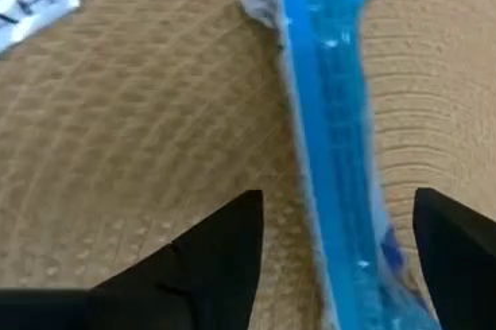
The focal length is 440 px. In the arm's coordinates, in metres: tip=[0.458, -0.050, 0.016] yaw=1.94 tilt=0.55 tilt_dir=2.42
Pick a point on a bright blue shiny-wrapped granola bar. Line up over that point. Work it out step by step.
Bright blue shiny-wrapped granola bar: at (337, 120)
Where the gripper would land: (342, 211)
Gap right in the image: about -0.008 m
Gap up in the image: about 0.023 m
Image right, in the arm's axes = (cos(yaw), sin(yaw)) = (cos(1.94), sin(1.94)) = (-0.361, 0.933)
Image up, in the arm's axes = (-sin(yaw), cos(yaw)) = (-0.933, -0.361)
Move = gap right * image right + gap up * image up = -0.008 * (-0.361, 0.933) + 0.023 * (-0.933, -0.361) = (-0.019, -0.016) m
New position = tip + move = (0.458, -0.050) + (-0.019, -0.016) = (0.439, -0.066) m
Distance to move = sqrt((-0.019)^2 + (-0.016)^2) = 0.025 m
Lined up already (within 0.02 m)? 0.025 >= 0.02, so no
